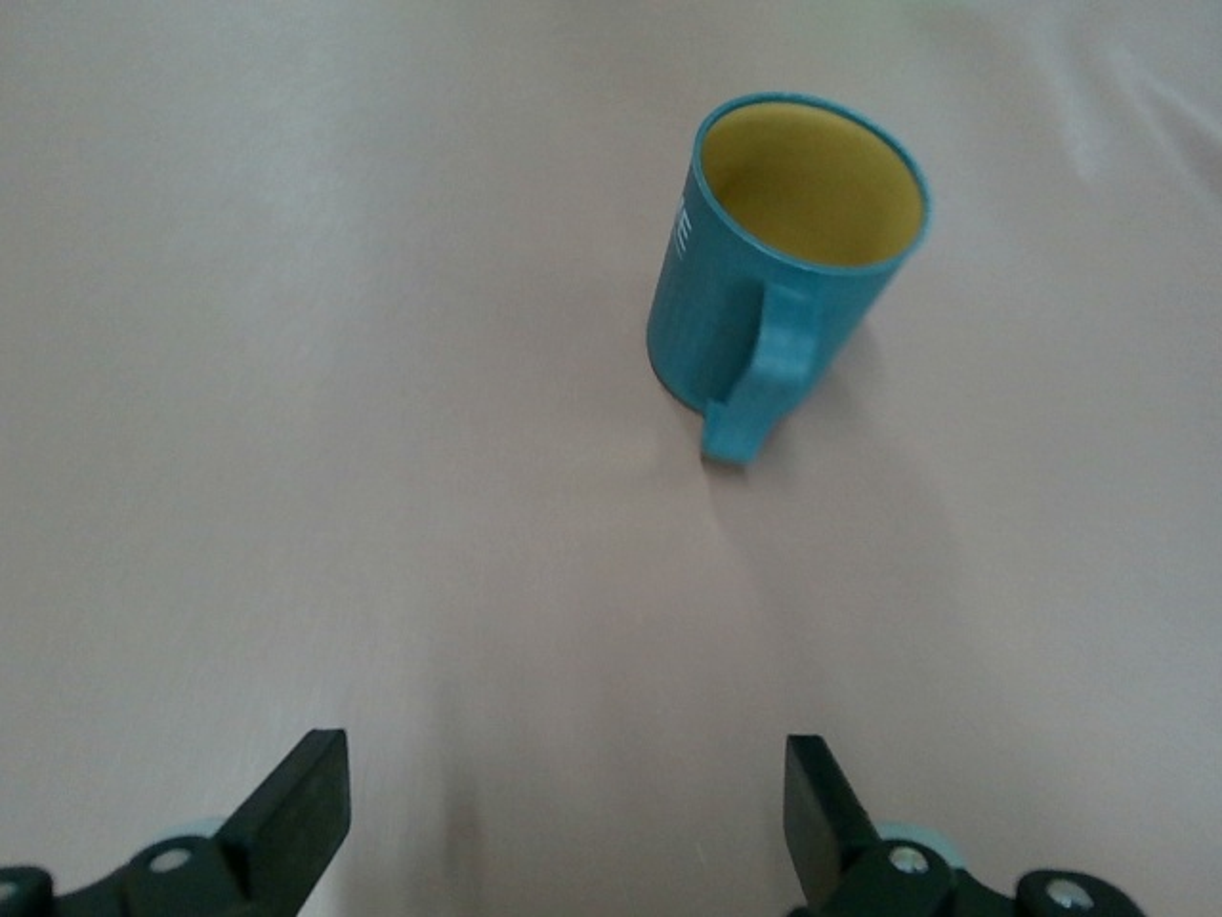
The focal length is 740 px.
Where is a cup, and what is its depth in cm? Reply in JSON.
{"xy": [781, 285], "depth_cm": 22.1}
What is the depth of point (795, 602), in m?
0.265
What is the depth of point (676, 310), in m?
0.262
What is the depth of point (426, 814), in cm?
21.4
